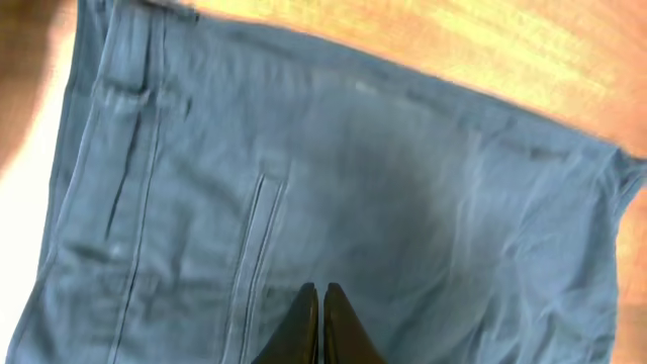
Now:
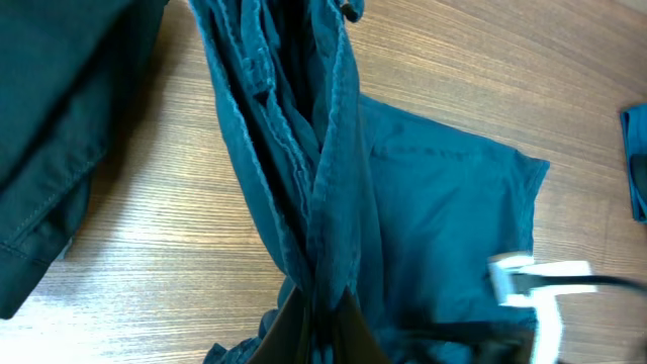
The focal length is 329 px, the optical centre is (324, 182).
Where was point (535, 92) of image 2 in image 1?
[596, 80]
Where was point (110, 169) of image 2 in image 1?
out of view
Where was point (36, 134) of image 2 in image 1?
out of view
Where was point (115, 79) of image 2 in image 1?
out of view
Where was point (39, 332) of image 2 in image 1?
out of view
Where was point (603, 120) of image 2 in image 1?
out of view
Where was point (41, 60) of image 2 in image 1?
out of view
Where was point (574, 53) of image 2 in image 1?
out of view
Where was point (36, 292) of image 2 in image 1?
out of view
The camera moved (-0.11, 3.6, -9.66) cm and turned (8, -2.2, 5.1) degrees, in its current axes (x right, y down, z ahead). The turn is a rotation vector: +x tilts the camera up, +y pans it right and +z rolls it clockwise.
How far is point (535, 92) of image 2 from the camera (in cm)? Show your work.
Same point in image 1: (596, 80)
Lens distortion: small
With the camera's turn undone = (596, 80) rotated by (-8, 2.2, -5.1) degrees = (599, 102)
Shift in x = 599 − 535 = 64 px
Pixels from centre = 599 − 324 = 275 px
Depth = (focal length × move right − pixels from centre × move ahead) / shift = (329 × (-0.11) − 275 × (-9.66)) / 64 = (-36.19 − (-2656.5)) / 64 = 2620.31 / 64 = 40.9 cm
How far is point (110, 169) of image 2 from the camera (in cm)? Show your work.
Same point in image 1: out of view, so can't triangulate
Depth ≈ 25.4 cm
